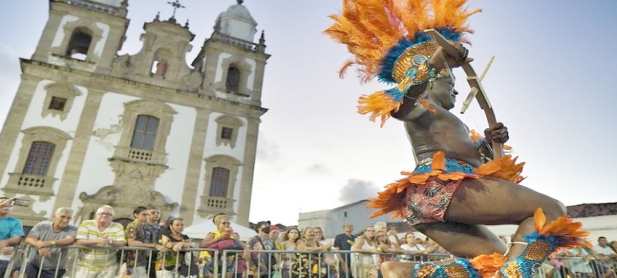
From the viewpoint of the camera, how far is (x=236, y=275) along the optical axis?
4805 mm

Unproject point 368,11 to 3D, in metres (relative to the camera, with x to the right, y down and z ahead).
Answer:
(0.42, -0.90, 2.51)

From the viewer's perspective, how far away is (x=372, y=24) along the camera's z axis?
2521mm

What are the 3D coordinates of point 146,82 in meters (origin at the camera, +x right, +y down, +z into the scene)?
(-8.41, -2.93, 18.44)

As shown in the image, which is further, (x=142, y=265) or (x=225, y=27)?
(x=225, y=27)

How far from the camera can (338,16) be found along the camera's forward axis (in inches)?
107

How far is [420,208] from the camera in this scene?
2.01 meters

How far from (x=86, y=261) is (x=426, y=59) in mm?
5101

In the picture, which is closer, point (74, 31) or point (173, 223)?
point (173, 223)

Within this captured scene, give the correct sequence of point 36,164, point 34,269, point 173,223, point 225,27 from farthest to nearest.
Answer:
point 225,27
point 36,164
point 173,223
point 34,269

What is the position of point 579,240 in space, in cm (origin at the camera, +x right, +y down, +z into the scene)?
(133, 50, 174)

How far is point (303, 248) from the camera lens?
22.1 ft

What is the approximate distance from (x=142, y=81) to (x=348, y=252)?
16.3 m

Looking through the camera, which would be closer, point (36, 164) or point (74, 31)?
point (36, 164)

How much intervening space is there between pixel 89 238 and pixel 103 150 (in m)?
13.0

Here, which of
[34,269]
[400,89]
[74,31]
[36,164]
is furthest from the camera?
[74,31]

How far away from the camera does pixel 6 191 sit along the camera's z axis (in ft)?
46.7

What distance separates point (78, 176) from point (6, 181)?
2475 millimetres

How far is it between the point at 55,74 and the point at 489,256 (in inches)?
785

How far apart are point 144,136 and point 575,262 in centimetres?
1713

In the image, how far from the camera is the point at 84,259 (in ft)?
16.1

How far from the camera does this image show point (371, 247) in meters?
6.72

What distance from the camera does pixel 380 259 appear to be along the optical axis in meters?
6.29
